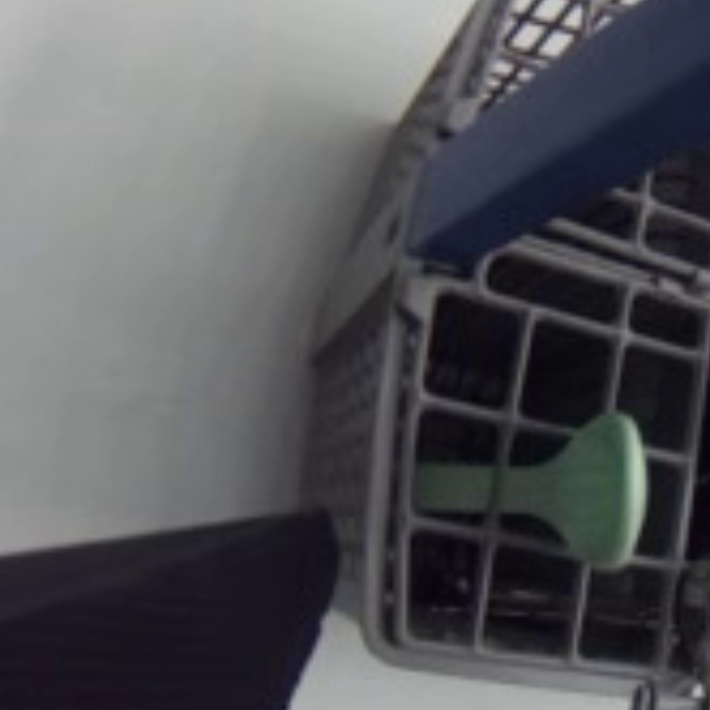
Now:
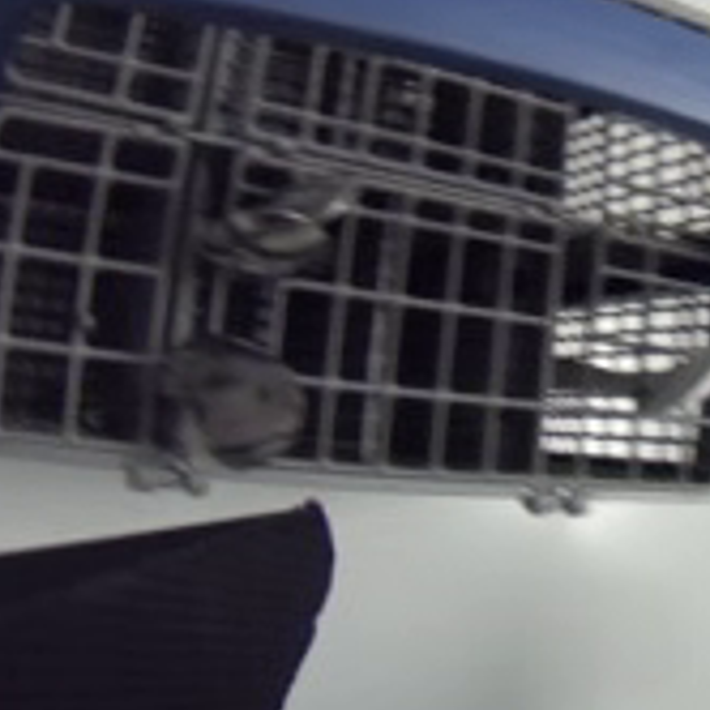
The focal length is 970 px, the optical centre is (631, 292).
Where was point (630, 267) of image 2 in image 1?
out of view
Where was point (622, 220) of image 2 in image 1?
out of view
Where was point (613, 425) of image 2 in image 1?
out of view
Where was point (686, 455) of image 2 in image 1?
out of view
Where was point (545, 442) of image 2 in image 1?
out of view
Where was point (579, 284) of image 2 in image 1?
out of view
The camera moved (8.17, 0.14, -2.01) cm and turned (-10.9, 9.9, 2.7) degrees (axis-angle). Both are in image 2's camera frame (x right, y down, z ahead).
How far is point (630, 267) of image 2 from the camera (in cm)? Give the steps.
Match in image 1: out of view, so can't triangulate
Estimated depth: about 27.0 cm
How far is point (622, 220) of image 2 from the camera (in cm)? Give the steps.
Match in image 1: out of view, so can't triangulate
Estimated depth: about 26.7 cm
